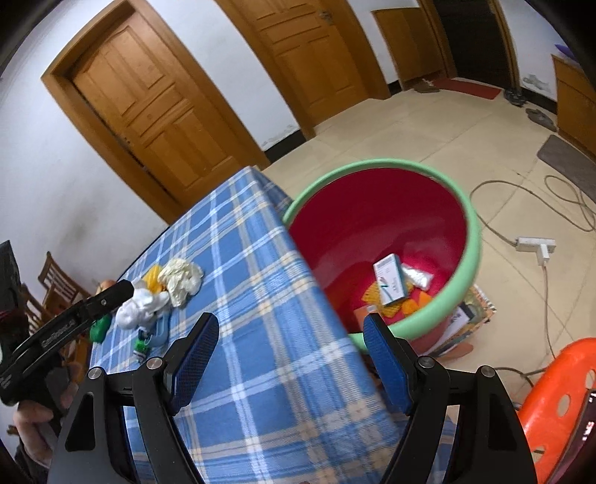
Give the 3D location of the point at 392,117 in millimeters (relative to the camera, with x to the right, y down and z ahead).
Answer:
(753, -1044, 1400)

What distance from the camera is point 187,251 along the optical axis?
34.6 cm

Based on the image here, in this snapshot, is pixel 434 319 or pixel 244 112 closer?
pixel 434 319

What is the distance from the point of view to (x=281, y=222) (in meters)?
0.275

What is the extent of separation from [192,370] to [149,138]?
6.785ft

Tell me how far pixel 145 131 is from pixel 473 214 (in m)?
2.104

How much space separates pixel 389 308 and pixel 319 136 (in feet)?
5.464

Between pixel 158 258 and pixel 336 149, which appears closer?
pixel 158 258

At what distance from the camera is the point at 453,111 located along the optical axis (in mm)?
1124

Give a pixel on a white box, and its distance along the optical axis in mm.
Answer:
[388, 279], 398 mm

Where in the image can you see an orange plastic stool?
(558,394)

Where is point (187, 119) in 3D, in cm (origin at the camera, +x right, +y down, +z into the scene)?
(-84.4, -108.1, 147.0)

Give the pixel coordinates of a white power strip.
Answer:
[534, 245]

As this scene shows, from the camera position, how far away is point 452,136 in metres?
0.987

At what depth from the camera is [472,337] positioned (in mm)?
479

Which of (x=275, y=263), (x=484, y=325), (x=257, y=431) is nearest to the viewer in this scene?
(x=257, y=431)

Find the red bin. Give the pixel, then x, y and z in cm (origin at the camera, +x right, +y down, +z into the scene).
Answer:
[471,238], at (14.8, -1.4, 14.9)

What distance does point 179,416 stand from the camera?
168 mm

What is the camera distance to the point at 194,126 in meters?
1.526

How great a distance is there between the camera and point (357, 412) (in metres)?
0.117

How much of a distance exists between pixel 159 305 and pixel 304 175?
1.308 meters
